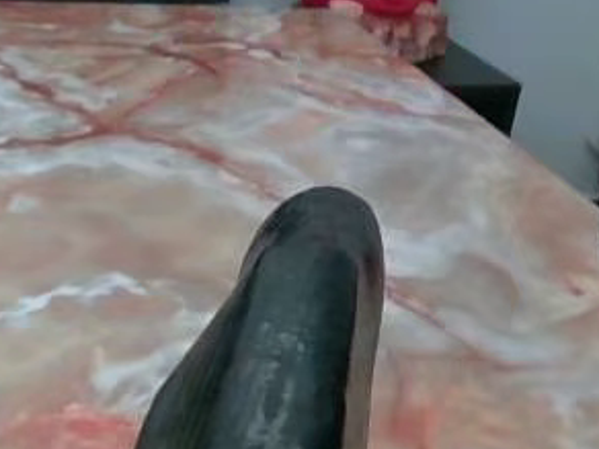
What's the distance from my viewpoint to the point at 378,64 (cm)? Maybe 76.9 centimeters.
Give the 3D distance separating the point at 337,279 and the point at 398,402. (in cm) Roughly 28.5 centimeters in a straight line.
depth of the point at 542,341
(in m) Maybe 0.397 meters.
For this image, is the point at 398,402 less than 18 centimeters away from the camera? no
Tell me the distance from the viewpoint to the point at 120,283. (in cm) It's 40.4 centimeters away.
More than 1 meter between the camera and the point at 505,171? no
